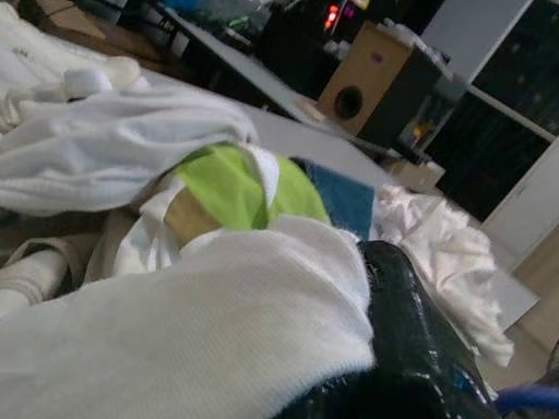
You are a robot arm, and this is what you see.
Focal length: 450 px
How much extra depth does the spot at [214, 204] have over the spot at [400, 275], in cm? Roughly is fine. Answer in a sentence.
That's about 20 cm.
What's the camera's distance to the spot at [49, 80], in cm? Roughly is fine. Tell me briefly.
43 cm or so.
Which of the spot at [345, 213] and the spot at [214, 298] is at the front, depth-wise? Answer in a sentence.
Pretty sure it's the spot at [214, 298].
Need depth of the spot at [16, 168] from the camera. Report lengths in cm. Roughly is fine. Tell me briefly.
Approximately 26 cm.
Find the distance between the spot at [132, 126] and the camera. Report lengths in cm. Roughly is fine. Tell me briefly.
Approximately 27 cm.
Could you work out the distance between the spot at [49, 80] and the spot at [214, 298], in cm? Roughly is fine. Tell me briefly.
~44 cm
